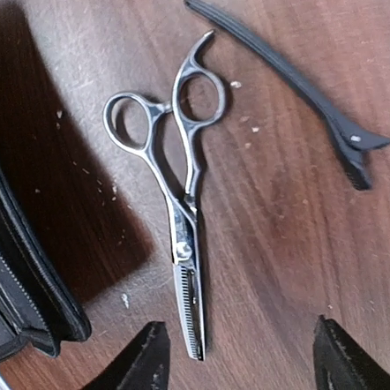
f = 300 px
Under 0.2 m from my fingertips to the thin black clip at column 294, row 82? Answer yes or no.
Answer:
Yes
